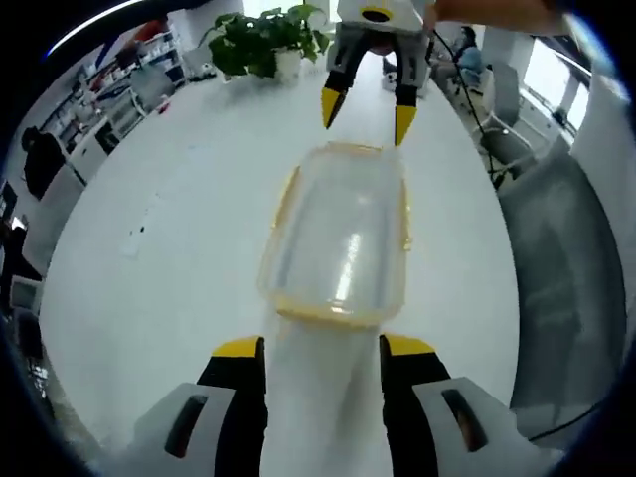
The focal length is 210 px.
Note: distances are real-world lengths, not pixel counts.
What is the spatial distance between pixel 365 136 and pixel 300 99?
224 mm

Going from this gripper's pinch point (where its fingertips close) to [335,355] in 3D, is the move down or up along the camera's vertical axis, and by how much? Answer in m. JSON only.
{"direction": "down", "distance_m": 0.062}

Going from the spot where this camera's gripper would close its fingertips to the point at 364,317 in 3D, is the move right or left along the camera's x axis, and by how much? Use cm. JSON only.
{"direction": "right", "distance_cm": 4.3}

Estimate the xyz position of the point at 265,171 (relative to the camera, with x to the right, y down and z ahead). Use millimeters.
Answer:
(-88, -104, 304)

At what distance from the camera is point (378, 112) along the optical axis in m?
0.398

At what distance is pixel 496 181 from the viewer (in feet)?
3.520

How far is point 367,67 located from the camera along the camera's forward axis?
621 mm

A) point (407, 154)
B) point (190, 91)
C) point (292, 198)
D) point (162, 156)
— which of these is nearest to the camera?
point (292, 198)

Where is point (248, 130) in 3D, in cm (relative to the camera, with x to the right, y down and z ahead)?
(-15.2, -22.1, 37.0)

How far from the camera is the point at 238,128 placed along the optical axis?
0.378 metres

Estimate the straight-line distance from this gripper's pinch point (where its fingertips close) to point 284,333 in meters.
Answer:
0.089

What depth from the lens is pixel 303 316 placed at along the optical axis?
0.202 m

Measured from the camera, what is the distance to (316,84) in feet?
1.615

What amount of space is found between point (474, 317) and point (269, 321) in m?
0.234

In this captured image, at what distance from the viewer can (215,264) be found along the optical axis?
0.230m

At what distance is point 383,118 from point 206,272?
1.416 ft

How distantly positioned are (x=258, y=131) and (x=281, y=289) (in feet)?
1.039

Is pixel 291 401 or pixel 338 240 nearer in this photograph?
pixel 291 401

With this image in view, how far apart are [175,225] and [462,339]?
411 millimetres

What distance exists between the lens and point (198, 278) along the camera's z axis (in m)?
0.221

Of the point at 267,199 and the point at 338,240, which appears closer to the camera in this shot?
the point at 338,240

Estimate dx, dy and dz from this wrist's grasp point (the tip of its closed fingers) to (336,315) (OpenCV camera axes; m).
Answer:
(0.015, 0.025, 0.077)

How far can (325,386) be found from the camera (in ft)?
0.547

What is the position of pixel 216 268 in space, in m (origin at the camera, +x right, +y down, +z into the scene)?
(-0.128, 0.035, 0.228)

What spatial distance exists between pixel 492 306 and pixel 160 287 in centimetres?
43.2

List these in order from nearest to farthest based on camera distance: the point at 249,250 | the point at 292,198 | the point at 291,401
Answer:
the point at 291,401, the point at 249,250, the point at 292,198
